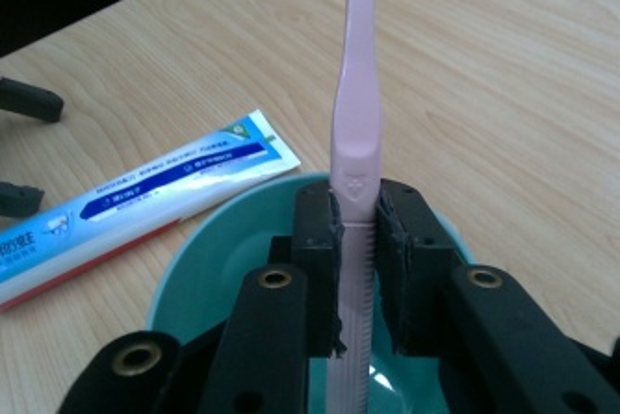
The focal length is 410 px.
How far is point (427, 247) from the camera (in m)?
0.075
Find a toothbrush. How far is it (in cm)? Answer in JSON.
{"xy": [355, 162], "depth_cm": 9.6}
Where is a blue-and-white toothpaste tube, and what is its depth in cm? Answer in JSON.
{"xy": [47, 249], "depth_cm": 20.6}
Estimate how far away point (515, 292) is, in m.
0.067
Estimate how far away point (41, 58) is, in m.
0.361
